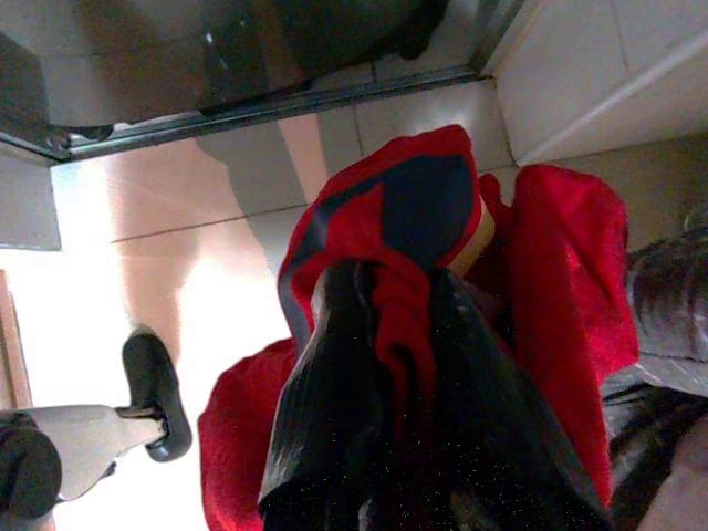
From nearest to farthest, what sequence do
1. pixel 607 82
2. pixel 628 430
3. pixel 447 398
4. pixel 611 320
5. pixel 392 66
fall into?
pixel 447 398 → pixel 611 320 → pixel 628 430 → pixel 607 82 → pixel 392 66

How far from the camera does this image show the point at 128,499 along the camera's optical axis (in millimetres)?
678

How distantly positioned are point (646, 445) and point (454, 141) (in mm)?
236

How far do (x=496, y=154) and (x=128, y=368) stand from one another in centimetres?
62.7

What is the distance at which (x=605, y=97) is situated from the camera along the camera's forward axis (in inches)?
14.92

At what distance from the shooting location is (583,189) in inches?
4.54

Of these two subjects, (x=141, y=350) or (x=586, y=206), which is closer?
(x=586, y=206)

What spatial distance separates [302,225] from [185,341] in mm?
614

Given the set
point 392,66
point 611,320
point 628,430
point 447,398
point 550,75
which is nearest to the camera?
point 447,398

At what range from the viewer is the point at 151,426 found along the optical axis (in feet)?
1.972

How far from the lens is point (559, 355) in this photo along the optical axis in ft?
0.284

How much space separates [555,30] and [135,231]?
0.606m

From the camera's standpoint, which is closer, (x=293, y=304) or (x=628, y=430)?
(x=293, y=304)

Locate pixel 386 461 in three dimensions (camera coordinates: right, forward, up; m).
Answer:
(0.005, 0.061, -0.027)

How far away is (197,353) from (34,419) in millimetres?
276

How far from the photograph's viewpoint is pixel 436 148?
0.107m

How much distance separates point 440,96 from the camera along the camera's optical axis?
66.2 cm

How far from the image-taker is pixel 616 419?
0.257 meters

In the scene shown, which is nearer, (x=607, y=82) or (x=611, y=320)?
(x=611, y=320)

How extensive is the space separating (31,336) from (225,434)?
741 mm

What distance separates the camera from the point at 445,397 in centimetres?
6.1

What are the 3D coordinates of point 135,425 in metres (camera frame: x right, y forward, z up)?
(-0.275, 0.566, -0.209)

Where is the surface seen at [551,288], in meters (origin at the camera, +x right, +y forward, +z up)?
(0.044, 0.099, -0.006)
